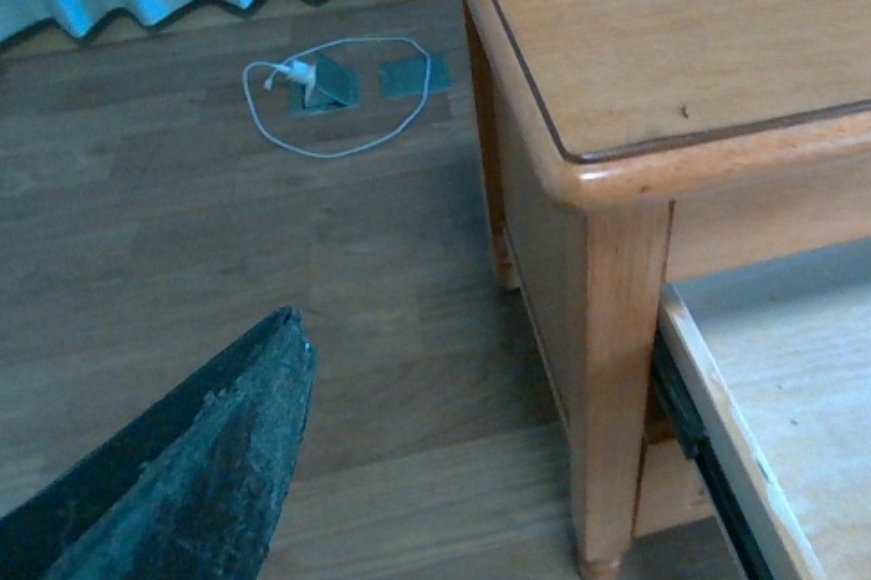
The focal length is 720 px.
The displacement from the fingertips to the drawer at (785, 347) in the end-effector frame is 149 mm right, 234 mm down and 259 mm forward.
